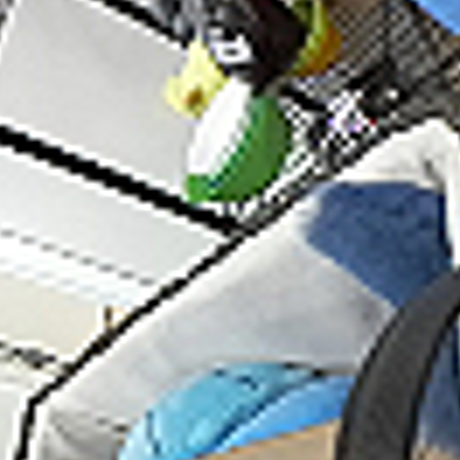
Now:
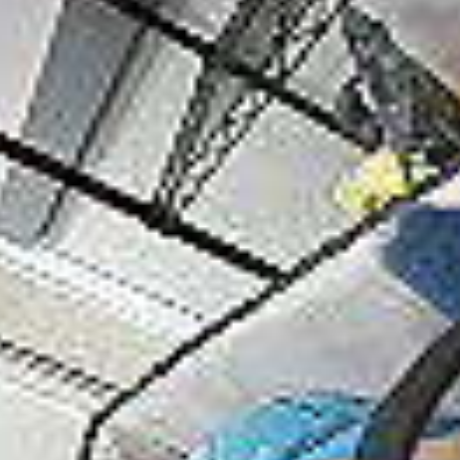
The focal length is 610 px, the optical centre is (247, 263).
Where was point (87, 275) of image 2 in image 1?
out of view
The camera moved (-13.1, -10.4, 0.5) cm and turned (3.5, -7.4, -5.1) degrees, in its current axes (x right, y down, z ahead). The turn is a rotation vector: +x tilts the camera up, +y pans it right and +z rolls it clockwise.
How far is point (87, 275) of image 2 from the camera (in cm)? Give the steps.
Match in image 1: out of view, so can't triangulate
Depth ≈ 170.5 cm
